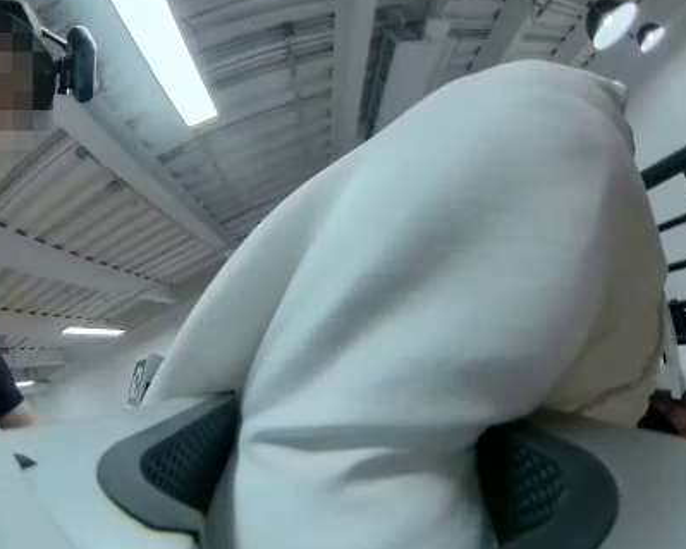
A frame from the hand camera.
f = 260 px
Operator: closer to camera: the surface at (485, 57) or the surface at (346, 35)?
Robot: That would be the surface at (346, 35).
Operator: camera to the surface at (303, 107) distance pls
(Unit: feet)
Robot: I'd say 7.5ft.
Operator: closer to camera: the surface at (282, 128) or the surface at (403, 57)?
Robot: Closer: the surface at (403, 57)
